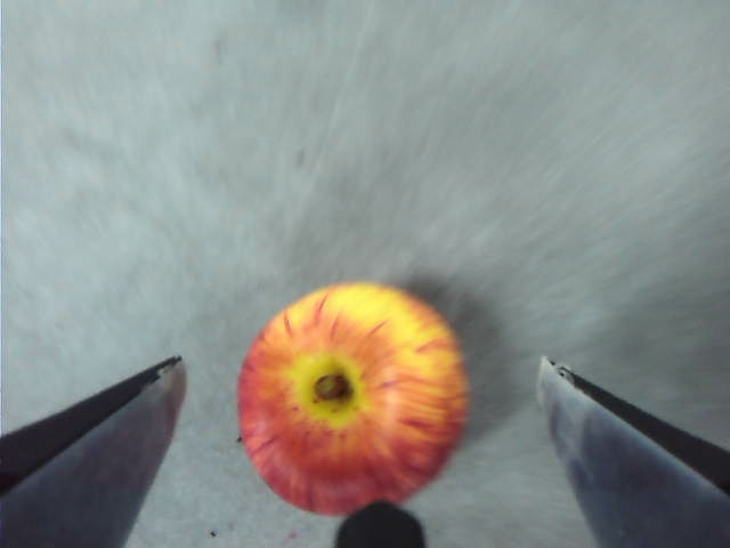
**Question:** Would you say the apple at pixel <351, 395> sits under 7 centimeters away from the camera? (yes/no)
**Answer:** No.

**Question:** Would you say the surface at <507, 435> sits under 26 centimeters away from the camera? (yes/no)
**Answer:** Yes.

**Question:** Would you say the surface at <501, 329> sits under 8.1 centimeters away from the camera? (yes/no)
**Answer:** No.

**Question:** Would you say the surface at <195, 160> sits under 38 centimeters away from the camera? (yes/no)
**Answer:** Yes.

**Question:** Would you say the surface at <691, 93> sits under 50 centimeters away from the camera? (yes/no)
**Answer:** Yes.

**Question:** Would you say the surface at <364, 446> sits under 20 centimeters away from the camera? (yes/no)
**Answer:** Yes.

